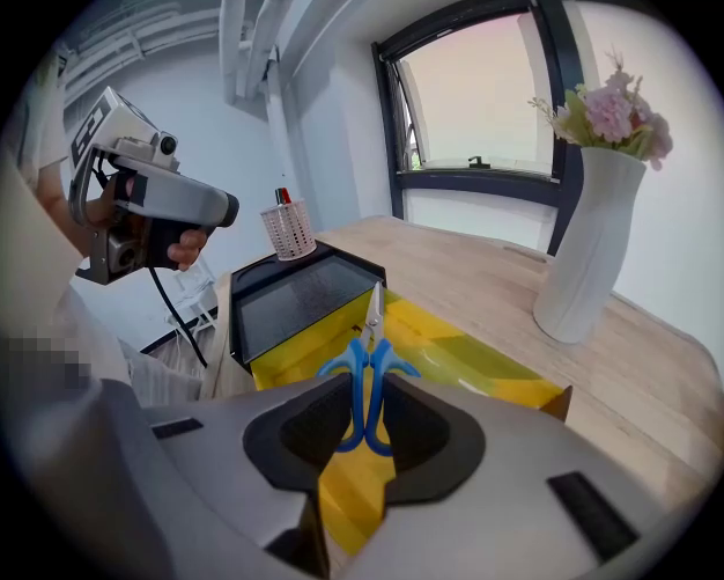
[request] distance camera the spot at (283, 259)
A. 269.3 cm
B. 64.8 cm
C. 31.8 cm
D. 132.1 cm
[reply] C. 31.8 cm
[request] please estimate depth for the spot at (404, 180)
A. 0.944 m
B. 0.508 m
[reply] A. 0.944 m
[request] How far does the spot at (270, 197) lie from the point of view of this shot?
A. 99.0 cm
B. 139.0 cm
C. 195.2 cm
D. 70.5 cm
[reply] B. 139.0 cm
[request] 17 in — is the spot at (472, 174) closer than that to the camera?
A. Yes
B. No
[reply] B. No
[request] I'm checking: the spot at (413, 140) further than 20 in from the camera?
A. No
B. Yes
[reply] B. Yes
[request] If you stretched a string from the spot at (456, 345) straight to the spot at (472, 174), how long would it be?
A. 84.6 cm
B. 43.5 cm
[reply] A. 84.6 cm
